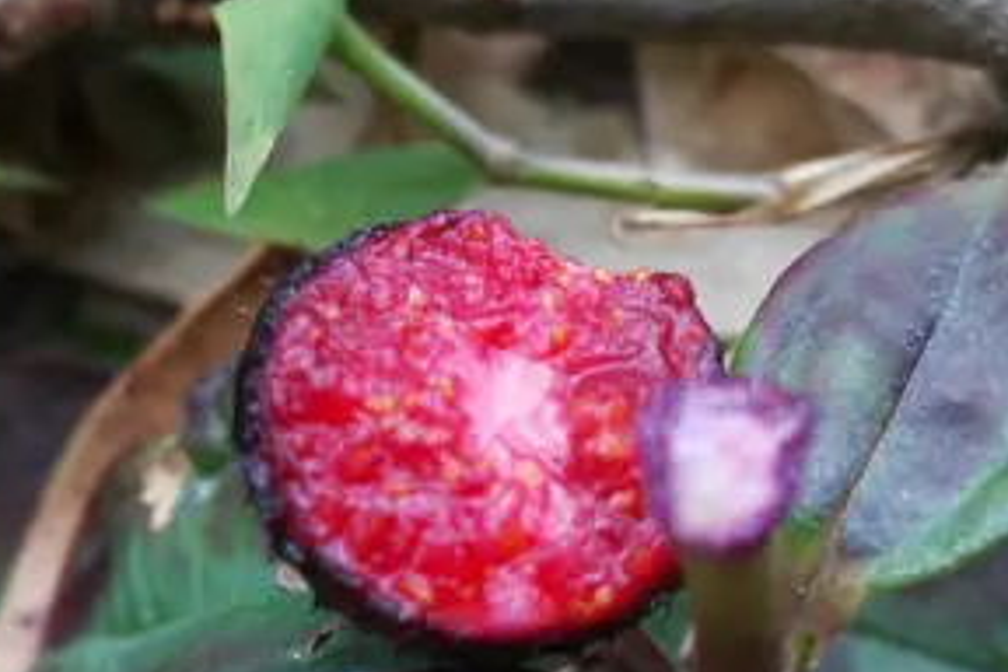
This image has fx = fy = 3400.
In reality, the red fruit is 0.016 meters wide.
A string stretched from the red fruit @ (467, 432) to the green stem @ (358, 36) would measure 0.035 meters.
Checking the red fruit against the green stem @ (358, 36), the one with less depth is the red fruit.
